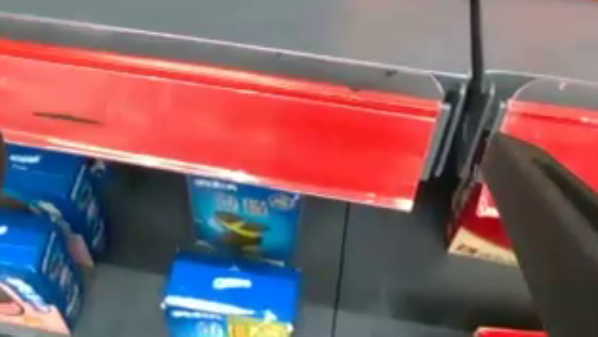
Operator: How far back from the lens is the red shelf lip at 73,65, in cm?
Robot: Roughly 20.8 centimeters
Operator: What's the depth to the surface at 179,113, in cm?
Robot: Roughly 21.5 centimeters
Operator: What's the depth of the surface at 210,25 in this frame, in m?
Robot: Roughly 0.212 meters
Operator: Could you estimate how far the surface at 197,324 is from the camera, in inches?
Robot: Roughly 19.3 inches
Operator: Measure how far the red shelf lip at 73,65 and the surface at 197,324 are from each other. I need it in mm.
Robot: Roughly 325 millimeters
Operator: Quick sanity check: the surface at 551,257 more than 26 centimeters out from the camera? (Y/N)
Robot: N
